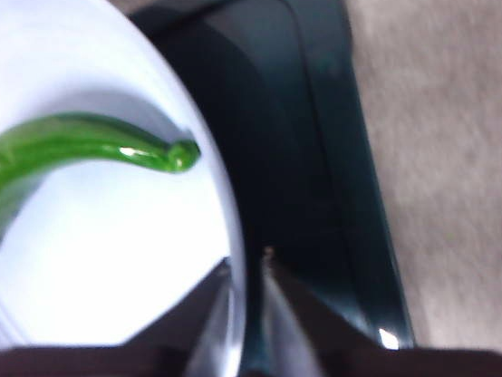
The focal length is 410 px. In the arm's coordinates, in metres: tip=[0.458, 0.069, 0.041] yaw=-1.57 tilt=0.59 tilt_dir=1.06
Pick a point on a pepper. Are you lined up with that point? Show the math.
Pepper: pixel (51, 152)
Spot straight below the gripper: (250, 286)
Offset right in the image ≈ -0.075 m
Offset up in the image ≈ 0.039 m
Image right, in the arm's axes = (cos(yaw), sin(yaw)) = (cos(-1.57), sin(-1.57)) = (0.001, -1.000)
Image up, in the arm's axes = (-sin(yaw), cos(yaw)) = (1.000, 0.001)
Move = offset right · image right + offset up · image up = -0.075 · (0.001, -1.000) + 0.039 · (1.000, 0.001) = (0.039, 0.075) m
Goal = tip + move = (0.458, 0.069) + (0.039, 0.075) = (0.497, 0.144) m
Distance to move = √(0.039² + 0.075²) = 0.085 m
Lined up (within 0.02 m)? 0.085 ≥ 0.02, so no
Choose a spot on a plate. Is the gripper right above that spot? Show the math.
Plate: pixel (87, 272)
Spot straight below the gripper: (250, 286)
Offset right in the image ≈ -0.090 m
Offset up in the image ≈ -0.014 m (measured in the arm's xy plane; from this camera angle, the point appears above the landing spot)
Image right, in the arm's axes = (cos(yaw), sin(yaw)) = (cos(-1.57), sin(-1.57)) = (0.001, -1.000)
Image up, in the arm's axes = (-sin(yaw), cos(yaw)) = (1.000, 0.001)
Move = offset right · image right + offset up · image up = -0.090 · (0.001, -1.000) + (-0.014) · (1.000, 0.001) = (-0.014, 0.090) m
Goal = tip + move = (0.458, 0.069) + (-0.014, 0.090) = (0.444, 0.159) m
Distance to move = √((-0.014)² + 0.090²) = 0.091 m
Lined up (within 0.02 m)? 0.091 ≥ 0.02, so no
